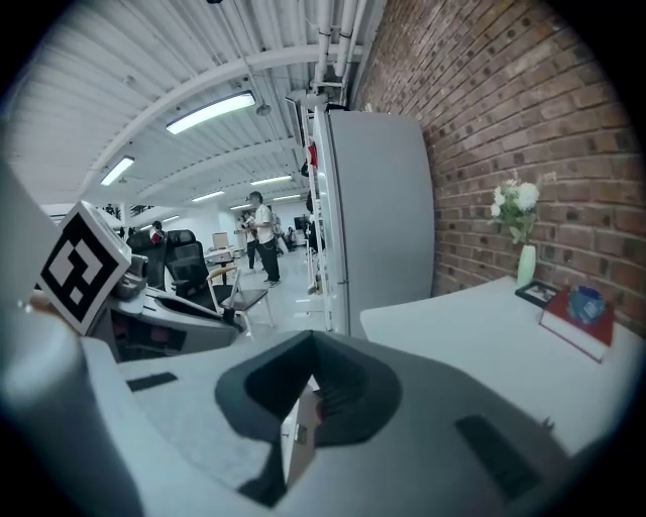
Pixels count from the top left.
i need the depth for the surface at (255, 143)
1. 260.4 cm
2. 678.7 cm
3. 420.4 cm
1.
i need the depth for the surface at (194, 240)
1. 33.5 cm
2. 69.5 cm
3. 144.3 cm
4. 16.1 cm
3.
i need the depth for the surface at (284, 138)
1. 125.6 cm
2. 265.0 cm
2.
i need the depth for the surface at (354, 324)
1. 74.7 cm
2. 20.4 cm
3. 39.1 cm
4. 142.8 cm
1.
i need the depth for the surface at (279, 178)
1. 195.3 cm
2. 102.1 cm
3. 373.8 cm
3.
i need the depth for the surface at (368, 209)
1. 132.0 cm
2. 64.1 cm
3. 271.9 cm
2.
